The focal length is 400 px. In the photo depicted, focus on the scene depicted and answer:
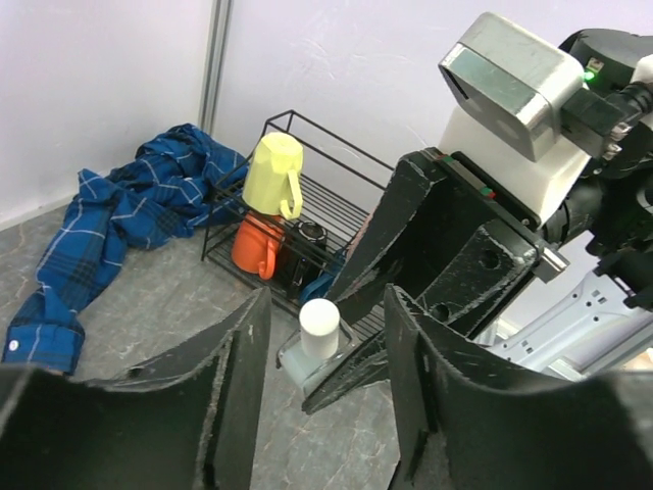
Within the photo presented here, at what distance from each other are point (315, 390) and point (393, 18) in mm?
686

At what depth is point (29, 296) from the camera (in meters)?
0.562

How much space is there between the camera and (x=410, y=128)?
30.08 inches

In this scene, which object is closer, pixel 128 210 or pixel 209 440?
pixel 209 440

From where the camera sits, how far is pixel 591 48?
179 mm

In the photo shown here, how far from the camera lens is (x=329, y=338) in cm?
15.8

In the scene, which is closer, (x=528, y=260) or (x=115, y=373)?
(x=528, y=260)

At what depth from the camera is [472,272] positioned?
0.521ft

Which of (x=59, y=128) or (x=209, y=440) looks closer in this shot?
(x=209, y=440)

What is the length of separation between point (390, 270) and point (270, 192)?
1.424 ft

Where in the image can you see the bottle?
(306, 357)

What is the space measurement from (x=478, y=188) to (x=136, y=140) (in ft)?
2.692

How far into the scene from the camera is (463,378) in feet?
0.225

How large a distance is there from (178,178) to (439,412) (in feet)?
2.505

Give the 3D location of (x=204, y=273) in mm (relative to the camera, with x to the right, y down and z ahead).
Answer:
(-223, 46, 695)

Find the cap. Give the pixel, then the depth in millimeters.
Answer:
(318, 327), 153 millimeters

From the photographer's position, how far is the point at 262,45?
81.5 centimetres

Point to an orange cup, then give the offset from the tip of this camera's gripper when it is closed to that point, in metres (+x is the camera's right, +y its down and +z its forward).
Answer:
(250, 245), offset (-0.136, -0.020, 0.526)

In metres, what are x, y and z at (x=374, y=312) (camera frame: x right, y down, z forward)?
(0.078, 0.122, 0.738)

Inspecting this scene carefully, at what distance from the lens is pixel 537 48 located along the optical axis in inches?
4.83
